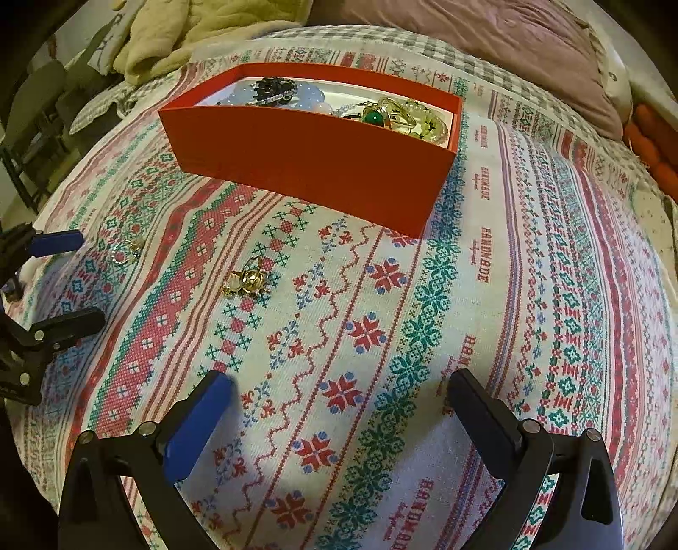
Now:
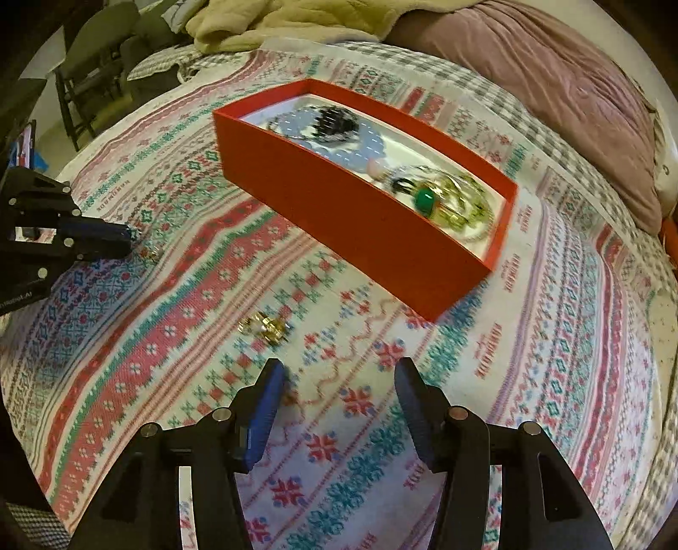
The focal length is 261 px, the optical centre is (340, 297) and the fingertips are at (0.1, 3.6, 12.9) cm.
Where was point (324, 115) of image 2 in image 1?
[262, 84]
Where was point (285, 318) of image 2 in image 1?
[268, 269]
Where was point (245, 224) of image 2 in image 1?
[211, 201]
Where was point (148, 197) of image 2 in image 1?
[112, 208]
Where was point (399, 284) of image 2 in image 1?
[374, 207]
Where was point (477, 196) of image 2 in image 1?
[426, 114]
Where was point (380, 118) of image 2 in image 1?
[317, 77]
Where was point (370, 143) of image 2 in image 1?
[311, 96]
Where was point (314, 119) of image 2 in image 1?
[254, 91]
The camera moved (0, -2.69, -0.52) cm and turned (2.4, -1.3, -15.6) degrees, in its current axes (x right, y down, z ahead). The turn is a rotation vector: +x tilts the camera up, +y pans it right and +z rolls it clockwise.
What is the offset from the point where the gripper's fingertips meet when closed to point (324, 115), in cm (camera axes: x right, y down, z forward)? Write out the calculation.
Match in image 1: (262, 84)
Lens distortion: too large to triangulate
Estimated depth ≈ 13.0 cm
Right of the camera ≈ -0.9 cm
Down from the camera ≈ -11.0 cm
From the fingertips = (right, down, depth) - fingertips = (-0.9, -11.0, 13.0) - (0.1, 3.6, 12.9) = (-1.0, -14.6, 0.1) cm
Between the fingers? no
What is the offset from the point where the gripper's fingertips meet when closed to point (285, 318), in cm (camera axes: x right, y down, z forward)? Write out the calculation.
Match in image 1: (268, 269)
Lens distortion: small
Corrected for the turn = (268, 269) rotated by (-2.4, 1.3, 15.6) degrees = (283, 263)
Disparity in y = 263 - 318 = -55 px
Pixels from centre = 263 - 297 = -34 px
Depth = (focal length * move down - pixels from centre * move ahead) / disparity = (261 * (-2.69) - (-34) * (-0.52)) / (-55) = (-702.09 - 17.68) / (-55) = -719.77 / (-55) = 13.1 cm
Right of the camera = (x - centre x) * depth / focal length = (285 - 340) * 13.1 / 261 = -2.8 cm
Down from the camera = (y - centre y) * depth / focal length = (318 - 297) * 13.1 / 261 = 1.1 cm
From the fingertips = (right, down, depth) - fingertips = (-2.8, 1.1, 13.1) - (0.1, 3.6, 12.9) = (-2.9, -2.5, 0.2) cm
Between the fingers? no
